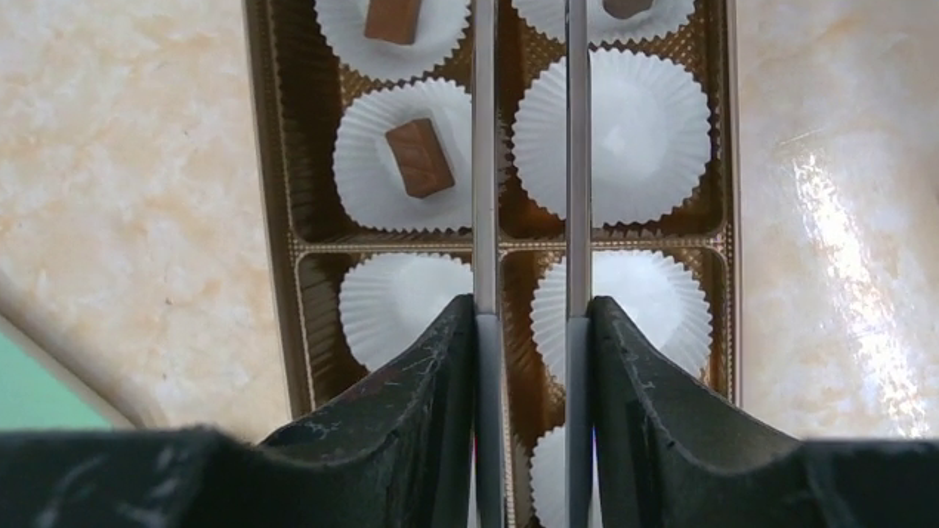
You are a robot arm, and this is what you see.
Input: are the fingers sitting to the right of the brown chocolate cube located at (395,0)?
(a) No
(b) Yes
Output: b
Input: Is a 10cm forward movement of the gripper going to undershoot the brown chocolate cube located at (395,0) with the fingertips?
(a) Yes
(b) No
Output: a
